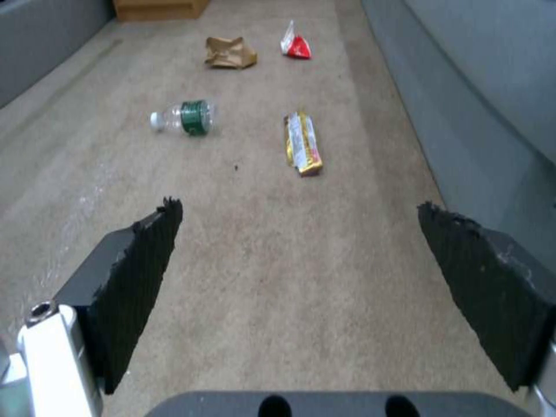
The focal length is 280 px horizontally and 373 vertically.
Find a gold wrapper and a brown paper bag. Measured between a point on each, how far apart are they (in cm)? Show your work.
Gold wrapper: pixel (303, 142), depth ≈ 64.9 cm
Brown paper bag: pixel (230, 52), depth ≈ 96.5 cm
Offset in the image plane ≈ 36.6 cm
Depth offset = 96.5 - 64.9 = 31.6 cm
Straight-line distance = √(offset in the image plane² + depth offset²) = √(36.6² + 31.6²) = 48.4 cm
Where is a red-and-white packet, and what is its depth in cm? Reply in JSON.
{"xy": [294, 45], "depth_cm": 101.3}
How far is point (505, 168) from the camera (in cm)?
38.1
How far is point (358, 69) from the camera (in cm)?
94.2
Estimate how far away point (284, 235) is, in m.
0.519
